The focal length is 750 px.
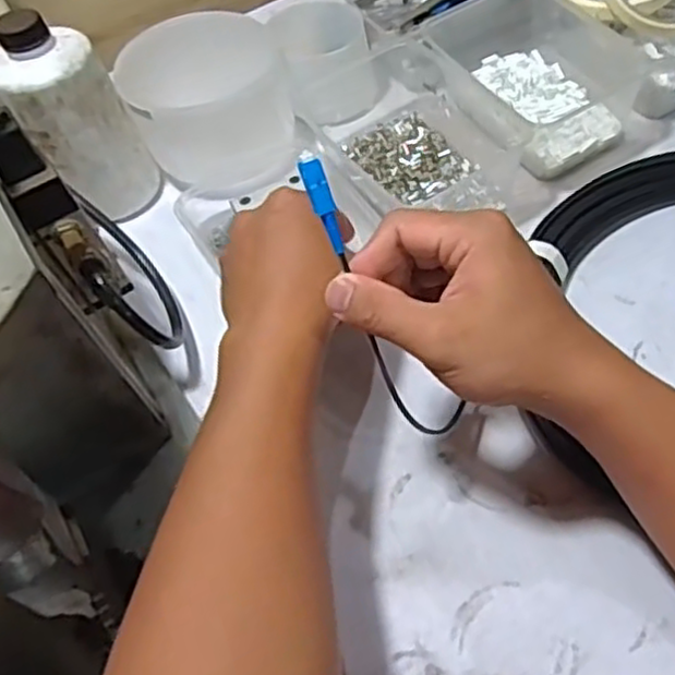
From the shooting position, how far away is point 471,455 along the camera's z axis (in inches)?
18.04

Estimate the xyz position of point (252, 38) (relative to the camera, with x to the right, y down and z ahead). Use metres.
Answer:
(-0.066, -0.242, 0.608)

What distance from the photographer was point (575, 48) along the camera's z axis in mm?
634

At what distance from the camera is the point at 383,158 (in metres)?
0.604

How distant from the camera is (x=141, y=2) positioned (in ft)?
2.820

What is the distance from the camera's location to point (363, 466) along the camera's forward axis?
471 millimetres

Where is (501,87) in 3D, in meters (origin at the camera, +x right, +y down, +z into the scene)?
(0.139, -0.213, 0.607)

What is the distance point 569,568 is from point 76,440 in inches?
10.81

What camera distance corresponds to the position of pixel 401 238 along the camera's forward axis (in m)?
0.346

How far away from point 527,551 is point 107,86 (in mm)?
432

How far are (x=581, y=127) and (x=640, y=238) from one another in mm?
116

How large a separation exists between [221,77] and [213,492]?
37.0 cm

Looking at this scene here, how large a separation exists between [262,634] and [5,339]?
142 millimetres

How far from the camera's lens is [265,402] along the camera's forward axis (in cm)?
37.0

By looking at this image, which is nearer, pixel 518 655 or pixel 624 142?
pixel 518 655

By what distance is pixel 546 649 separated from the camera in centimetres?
38.4

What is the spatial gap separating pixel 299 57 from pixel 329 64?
0.026 meters

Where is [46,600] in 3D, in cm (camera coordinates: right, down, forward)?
(-11.6, 10.6, 35.7)

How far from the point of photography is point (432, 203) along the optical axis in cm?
57.4

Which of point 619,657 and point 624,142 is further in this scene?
point 624,142
